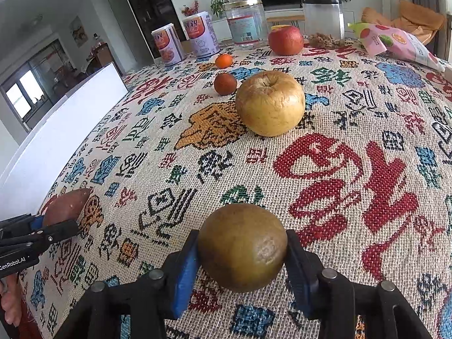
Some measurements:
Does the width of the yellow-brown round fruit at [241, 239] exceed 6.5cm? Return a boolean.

False

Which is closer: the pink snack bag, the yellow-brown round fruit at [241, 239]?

The yellow-brown round fruit.

